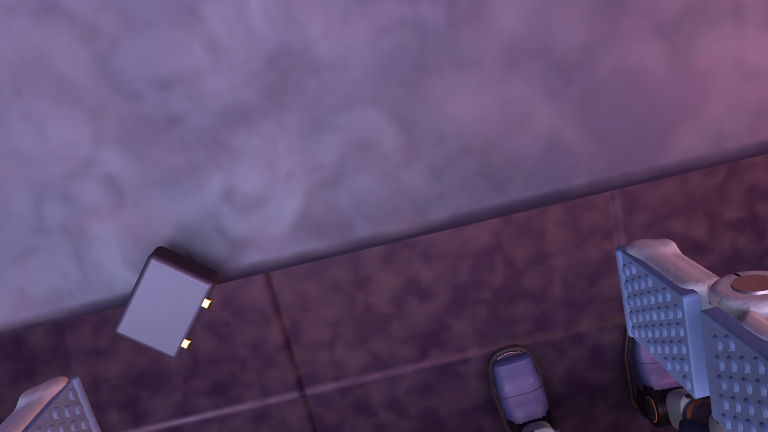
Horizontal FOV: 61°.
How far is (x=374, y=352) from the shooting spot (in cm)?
116.8

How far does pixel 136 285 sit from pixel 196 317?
1.26 inches

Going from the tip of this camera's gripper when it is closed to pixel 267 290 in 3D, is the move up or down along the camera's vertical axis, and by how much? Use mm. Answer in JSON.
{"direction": "down", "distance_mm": 93}

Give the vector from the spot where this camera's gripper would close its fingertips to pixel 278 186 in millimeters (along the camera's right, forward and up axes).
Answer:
(-45, 157, 50)

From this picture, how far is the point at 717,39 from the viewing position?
316 mm

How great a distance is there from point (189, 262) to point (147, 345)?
0.148 feet

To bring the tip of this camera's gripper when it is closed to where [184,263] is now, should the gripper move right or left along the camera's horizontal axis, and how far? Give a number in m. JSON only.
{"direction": "left", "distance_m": 0.089}

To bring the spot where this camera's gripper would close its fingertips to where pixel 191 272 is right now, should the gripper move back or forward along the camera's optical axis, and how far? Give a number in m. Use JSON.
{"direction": "forward", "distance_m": 0.145}

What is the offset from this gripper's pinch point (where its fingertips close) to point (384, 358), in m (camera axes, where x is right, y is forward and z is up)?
(0.008, 1.004, -0.219)

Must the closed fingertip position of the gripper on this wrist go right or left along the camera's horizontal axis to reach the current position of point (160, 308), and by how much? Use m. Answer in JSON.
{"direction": "left", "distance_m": 0.100}

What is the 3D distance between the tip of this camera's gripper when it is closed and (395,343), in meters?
1.015

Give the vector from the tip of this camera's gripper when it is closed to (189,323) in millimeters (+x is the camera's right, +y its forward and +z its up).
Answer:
(-87, 150, -17)

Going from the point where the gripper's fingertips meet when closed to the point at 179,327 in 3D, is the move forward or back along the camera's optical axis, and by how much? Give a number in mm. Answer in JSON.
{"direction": "forward", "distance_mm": 150}

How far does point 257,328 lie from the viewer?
114.5 centimetres

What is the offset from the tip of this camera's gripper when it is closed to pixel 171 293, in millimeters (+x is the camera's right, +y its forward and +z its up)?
(-94, 145, -2)

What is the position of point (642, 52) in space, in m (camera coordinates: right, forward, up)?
(0.125, 0.316, 0.079)

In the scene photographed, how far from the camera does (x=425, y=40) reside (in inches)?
12.21

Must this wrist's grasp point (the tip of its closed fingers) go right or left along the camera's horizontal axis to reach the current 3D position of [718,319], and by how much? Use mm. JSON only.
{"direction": "right", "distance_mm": 69}

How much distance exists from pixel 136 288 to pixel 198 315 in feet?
0.104

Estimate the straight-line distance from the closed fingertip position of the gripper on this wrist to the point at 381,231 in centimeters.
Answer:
16.8
